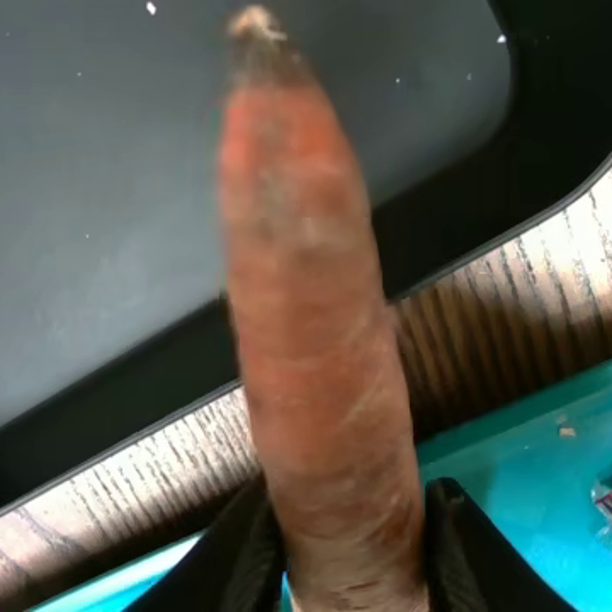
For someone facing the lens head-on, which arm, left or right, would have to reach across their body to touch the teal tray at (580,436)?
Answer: right
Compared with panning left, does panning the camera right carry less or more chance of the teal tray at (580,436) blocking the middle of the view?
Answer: more
